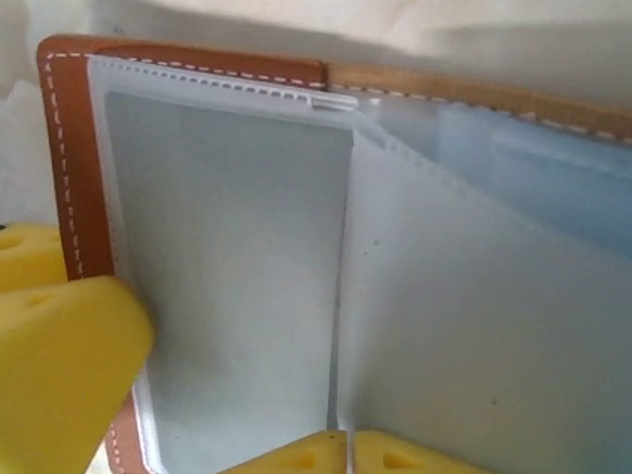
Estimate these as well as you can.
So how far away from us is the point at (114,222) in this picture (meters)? 0.115 meters
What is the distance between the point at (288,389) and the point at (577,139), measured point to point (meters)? 0.066 meters
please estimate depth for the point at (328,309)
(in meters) 0.091 meters
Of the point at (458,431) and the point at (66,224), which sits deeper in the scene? the point at (66,224)
